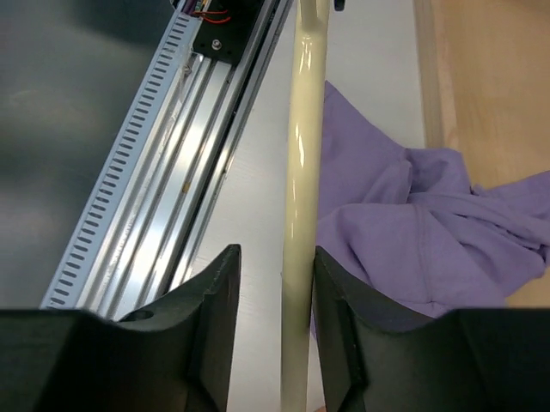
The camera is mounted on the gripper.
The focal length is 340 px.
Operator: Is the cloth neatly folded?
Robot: No, the cloth is crumpled.
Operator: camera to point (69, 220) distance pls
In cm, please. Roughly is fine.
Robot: 43
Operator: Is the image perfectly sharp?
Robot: No, the image looks somewhat soft, especially on the dark gripper parts at the bottom.
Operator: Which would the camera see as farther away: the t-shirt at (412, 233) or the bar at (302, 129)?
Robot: t-shirt
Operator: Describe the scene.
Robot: Dark gripper fingers sit at the bottom of the view, on either side of a long, glossy cream-colored rod or tube. To the right, a crumpled purple cloth lies on a pale surface and against light wood. On the left, a silver metal rail with a slotted strip runs diagonally beside a dark grey area.
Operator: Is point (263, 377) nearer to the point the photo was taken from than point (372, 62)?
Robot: Yes
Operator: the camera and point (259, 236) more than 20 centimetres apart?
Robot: Yes
